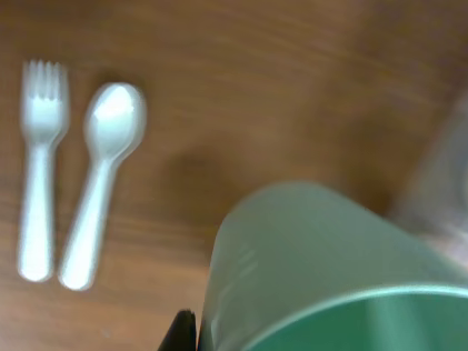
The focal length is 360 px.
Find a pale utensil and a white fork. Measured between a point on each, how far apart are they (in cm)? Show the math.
Pale utensil: at (113, 123), depth ≈ 26.7 cm
White fork: at (45, 89), depth ≈ 25.6 cm
Gap across the image ≈ 5.2 cm
Depth gap = 26.7 - 25.6 = 1.1 cm
Total distance = √(gap across the image² + depth gap²) = √(5.2² + 1.1²) = 5.3 cm
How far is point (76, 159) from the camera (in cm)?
27.1
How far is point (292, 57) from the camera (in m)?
0.280
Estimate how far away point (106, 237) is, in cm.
28.6
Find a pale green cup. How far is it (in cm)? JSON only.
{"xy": [358, 348], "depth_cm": 12.4}
